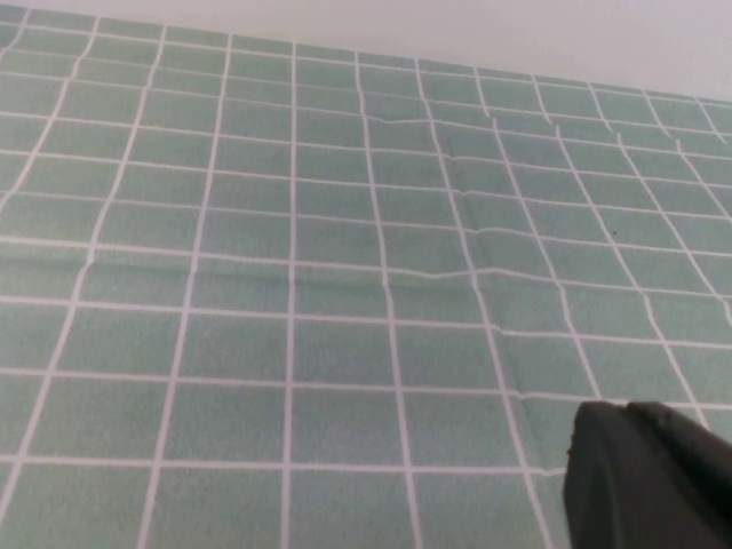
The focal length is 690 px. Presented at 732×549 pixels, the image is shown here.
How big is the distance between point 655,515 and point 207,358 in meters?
0.31

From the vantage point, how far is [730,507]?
0.279 feet

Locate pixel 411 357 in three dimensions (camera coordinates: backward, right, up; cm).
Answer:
(-38.1, 2.7, -3.7)

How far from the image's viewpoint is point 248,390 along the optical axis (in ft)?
1.16

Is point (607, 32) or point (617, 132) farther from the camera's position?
point (607, 32)

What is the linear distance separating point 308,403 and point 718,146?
0.44 meters

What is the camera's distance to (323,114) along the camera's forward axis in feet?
1.91

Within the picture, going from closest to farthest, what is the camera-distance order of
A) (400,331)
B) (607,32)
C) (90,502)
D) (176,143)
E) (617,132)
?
(90,502) < (400,331) < (176,143) < (617,132) < (607,32)

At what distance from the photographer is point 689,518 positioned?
0.08 meters

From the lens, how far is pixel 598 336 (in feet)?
1.33

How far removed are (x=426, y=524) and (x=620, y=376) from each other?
0.15m

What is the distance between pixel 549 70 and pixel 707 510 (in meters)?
0.65

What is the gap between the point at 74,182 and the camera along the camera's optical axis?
18.59 inches

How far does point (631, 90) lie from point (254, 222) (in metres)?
0.41

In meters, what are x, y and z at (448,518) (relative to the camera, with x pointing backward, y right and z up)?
(-0.308, 0.038, -0.101)

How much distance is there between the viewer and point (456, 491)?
318 millimetres

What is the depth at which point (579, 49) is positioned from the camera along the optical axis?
657mm

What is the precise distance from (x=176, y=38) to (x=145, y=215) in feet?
0.91

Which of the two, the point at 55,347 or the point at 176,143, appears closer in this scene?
the point at 55,347

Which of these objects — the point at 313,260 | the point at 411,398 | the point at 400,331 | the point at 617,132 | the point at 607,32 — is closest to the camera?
the point at 411,398

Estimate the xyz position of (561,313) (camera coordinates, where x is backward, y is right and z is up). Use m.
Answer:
(-0.420, 0.120, -0.014)

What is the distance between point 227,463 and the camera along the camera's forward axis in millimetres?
322

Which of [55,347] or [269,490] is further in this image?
[55,347]
